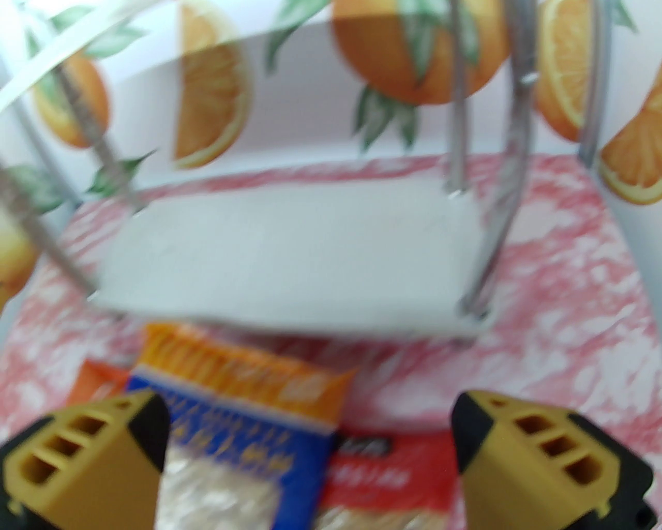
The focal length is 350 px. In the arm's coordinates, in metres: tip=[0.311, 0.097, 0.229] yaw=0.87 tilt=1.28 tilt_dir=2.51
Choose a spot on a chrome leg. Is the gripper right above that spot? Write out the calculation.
Chrome leg: pixel (479, 300)
Spot straight below the gripper: (365, 480)
Offset right in the image ≈ 0.107 m
Offset up in the image ≈ 0.120 m
Image right, in the arm's axes = (cos(yaw), sin(yaw)) = (cos(0.87), sin(0.87)) = (0.645, 0.764)
Image up, in the arm's axes = (-sin(yaw), cos(yaw)) = (-0.764, 0.645)
Move = offset right × image right + offset up × image up = 0.107 × (0.645, 0.764) + 0.120 × (-0.764, 0.645) = (-0.023, 0.159) m
Target = tip + move = (0.311, 0.097) + (-0.023, 0.159) = (0.288, 0.256) m
Distance to move = √((-0.023)² + 0.159²) = 0.161 m
Lined up (within 0.02 m)? 0.161 ≥ 0.02, so no
